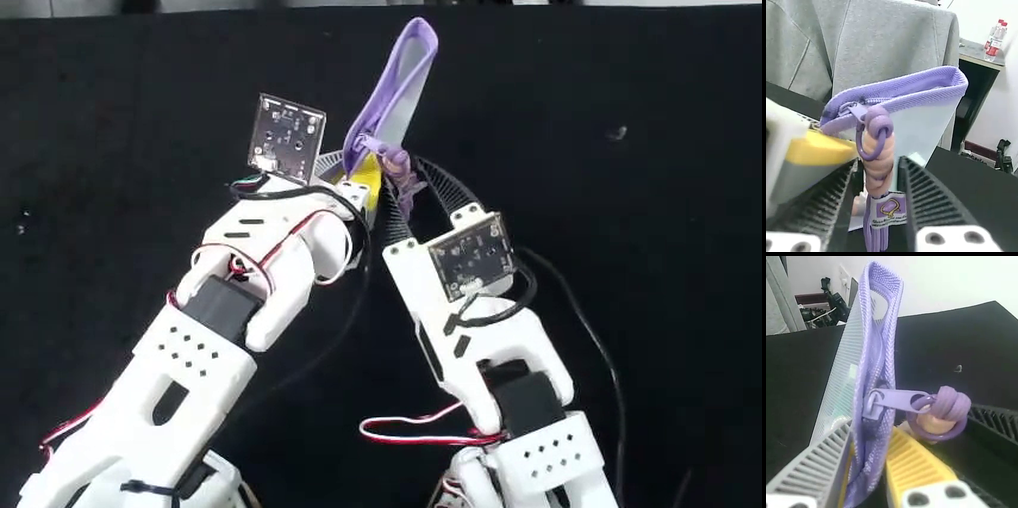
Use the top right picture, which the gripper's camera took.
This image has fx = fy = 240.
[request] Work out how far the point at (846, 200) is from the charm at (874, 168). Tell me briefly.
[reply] Roughly 1.1 inches.
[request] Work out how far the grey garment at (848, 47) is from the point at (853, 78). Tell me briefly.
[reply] Roughly 3.0 inches.
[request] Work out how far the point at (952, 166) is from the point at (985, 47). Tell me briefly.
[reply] Roughly 55.4 inches.
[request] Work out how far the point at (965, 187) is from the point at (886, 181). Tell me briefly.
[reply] Roughly 11.1 inches.
